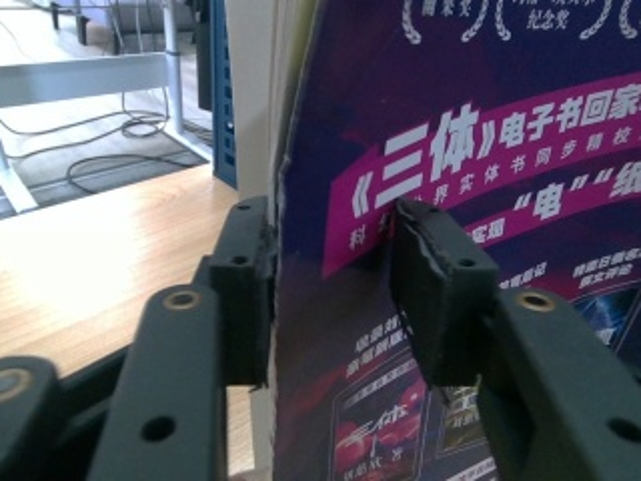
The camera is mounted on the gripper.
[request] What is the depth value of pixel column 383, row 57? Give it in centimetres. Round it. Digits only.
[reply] 10
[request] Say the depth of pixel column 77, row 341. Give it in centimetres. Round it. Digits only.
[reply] 28
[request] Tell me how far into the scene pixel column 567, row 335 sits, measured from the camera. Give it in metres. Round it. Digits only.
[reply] 0.07
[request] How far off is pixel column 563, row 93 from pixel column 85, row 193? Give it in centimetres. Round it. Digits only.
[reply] 169
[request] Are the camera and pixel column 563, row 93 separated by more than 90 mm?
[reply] Yep.
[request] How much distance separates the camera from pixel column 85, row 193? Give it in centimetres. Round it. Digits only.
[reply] 153
